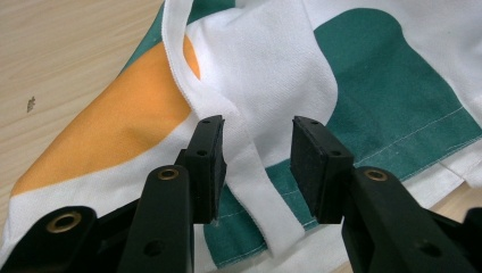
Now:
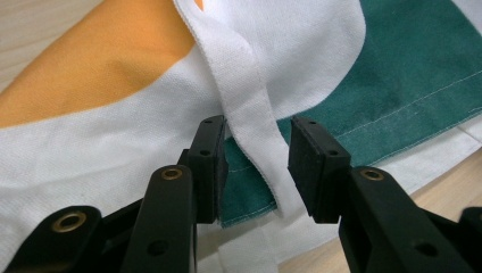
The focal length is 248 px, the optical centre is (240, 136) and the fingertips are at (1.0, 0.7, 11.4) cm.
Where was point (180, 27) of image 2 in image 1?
[180, 94]
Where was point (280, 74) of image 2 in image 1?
[265, 130]
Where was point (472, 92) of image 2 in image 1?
[447, 132]
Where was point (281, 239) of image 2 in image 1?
out of view
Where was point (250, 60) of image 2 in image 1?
[238, 122]
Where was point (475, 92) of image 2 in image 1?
[450, 132]
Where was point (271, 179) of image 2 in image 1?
[261, 222]
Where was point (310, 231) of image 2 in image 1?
[301, 269]
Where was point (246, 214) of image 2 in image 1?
[239, 255]
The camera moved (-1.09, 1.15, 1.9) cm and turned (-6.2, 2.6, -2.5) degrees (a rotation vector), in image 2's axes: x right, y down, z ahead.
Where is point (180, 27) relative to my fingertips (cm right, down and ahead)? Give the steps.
Same point in image 1: (180, 94)
Lens distortion: small
With the camera's turn undone = (180, 94) rotated by (6.2, -2.6, 2.5) degrees = (169, 62)
Disparity in y = 62 − 27 = 35 px
Pixels from centre = 62 − 136 = -74 px
Depth = (focal length × move down − pixels from centre × move ahead) / disparity = (248 × 1.15 − (-74) × 1.9) / 35 = (285.2 − (-140.6)) / 35 = 425.8 / 35 = 12.2 cm
Right of the camera = (x − centre x) × depth / focal length = (180 − 240) × 12.2 / 248 = -3.0 cm
Down from the camera = (y − centre y) × depth / focal length = (27 − 136) × 12.2 / 248 = -5.4 cm
From the fingertips = (right, down, depth) − fingertips = (-3.0, -5.4, 12.2) − (1.0, 0.7, 11.4) = (-4.0, -6.1, 0.8) cm
Between the fingers? no
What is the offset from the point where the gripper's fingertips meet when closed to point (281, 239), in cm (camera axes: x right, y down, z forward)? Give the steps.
Same point in image 1: out of view, so can't triangulate
Estimated depth ≈ 14.5 cm
Right of the camera = (x − centre x) × depth / focal length = (281 − 240) × 14.5 / 248 = 2.4 cm
Down from the camera = (y − centre y) × depth / focal length = (239 − 136) × 14.5 / 248 = 6.0 cm
From the fingertips = (right, down, depth) − fingertips = (2.4, 6.0, 14.5) − (1.0, 0.7, 11.4) = (1.4, 5.3, 3.1) cm
Between the fingers? no
